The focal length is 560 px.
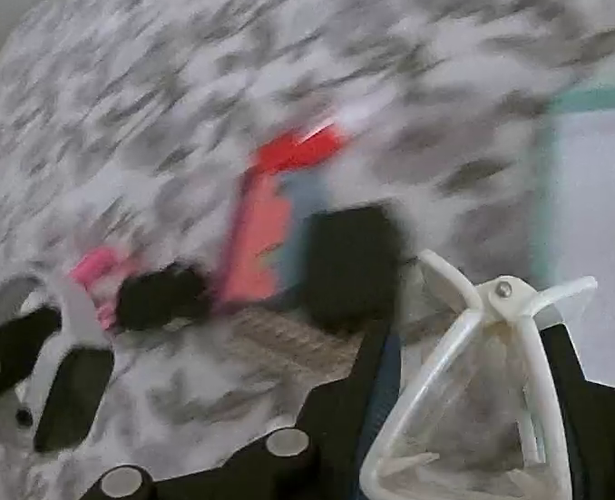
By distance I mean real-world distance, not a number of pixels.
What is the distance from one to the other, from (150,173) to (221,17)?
151 millimetres

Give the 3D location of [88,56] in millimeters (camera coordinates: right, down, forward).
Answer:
(-252, -198, 557)

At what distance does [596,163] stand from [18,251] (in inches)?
18.12

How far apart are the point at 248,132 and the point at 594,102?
0.21 meters

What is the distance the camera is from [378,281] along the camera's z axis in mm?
228

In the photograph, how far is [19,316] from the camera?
0.17 meters

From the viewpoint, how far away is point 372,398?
0.310ft

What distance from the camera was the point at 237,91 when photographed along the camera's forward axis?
0.38 meters

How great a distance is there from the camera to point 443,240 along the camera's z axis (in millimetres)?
251

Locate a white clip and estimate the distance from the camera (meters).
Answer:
(478, 424), 0.211 meters

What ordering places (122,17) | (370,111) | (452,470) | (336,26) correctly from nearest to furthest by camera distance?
(452,470), (370,111), (336,26), (122,17)

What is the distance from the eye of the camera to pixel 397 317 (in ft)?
0.78

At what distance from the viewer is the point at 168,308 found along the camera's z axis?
29.3 centimetres

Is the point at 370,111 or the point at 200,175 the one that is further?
the point at 200,175

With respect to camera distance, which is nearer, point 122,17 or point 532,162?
point 532,162

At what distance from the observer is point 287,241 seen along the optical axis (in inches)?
10.82

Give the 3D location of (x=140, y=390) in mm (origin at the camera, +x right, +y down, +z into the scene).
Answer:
(-102, 82, 314)

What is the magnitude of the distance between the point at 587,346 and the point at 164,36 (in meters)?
0.44
